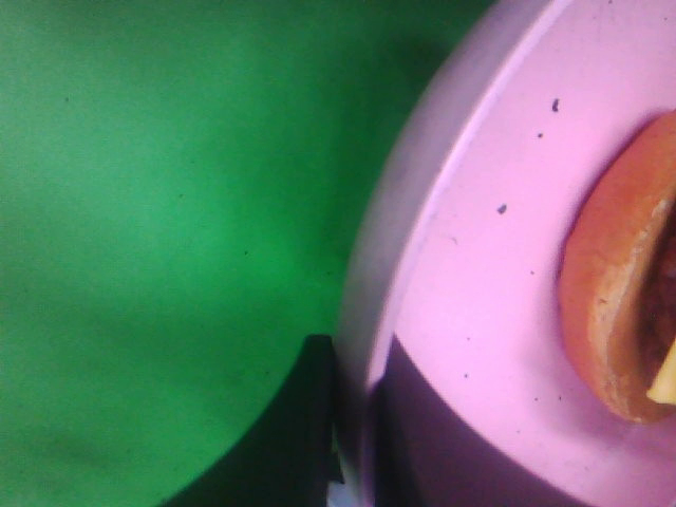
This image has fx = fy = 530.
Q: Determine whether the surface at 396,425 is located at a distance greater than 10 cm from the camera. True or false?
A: false
